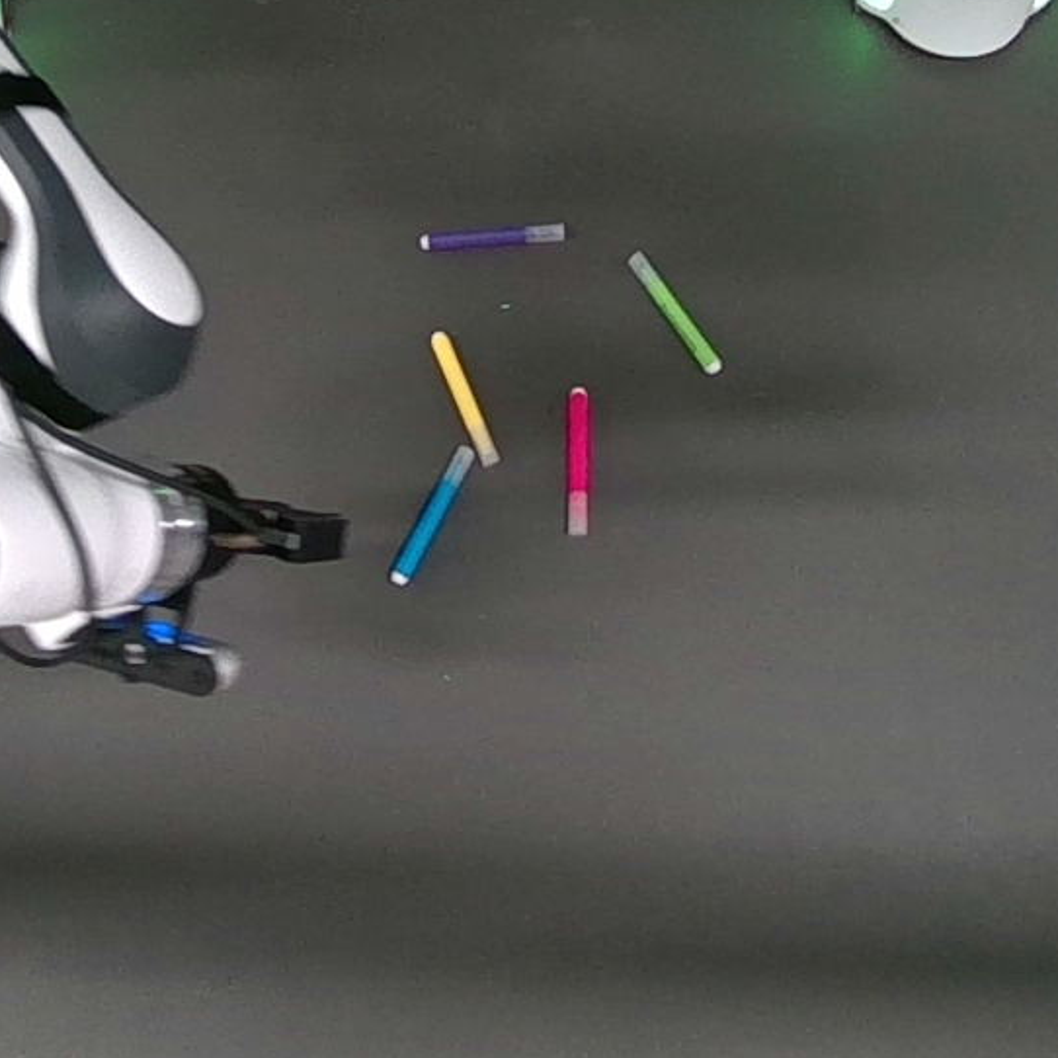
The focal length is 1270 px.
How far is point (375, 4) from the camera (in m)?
1.26
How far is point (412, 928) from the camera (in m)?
0.97
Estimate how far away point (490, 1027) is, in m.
0.95
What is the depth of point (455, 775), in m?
1.01
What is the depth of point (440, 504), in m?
1.08
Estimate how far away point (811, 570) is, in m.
1.06
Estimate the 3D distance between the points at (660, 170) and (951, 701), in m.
0.53
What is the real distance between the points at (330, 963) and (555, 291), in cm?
60.0
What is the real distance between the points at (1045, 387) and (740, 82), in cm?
39.6
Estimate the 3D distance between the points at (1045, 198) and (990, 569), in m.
0.36
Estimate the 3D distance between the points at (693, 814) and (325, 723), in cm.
30.0
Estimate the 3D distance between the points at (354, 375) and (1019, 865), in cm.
66.2
